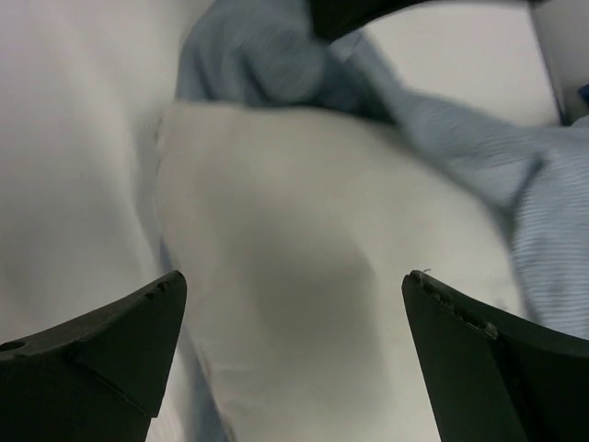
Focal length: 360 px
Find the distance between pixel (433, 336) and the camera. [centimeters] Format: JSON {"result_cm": 11.8}
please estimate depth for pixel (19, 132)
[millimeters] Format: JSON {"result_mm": 258}
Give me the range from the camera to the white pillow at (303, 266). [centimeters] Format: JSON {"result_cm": 18.8}
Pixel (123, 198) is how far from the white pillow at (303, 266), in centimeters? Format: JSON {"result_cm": 17.2}
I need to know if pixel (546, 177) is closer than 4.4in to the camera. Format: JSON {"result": false}
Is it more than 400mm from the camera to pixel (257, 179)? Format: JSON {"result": false}
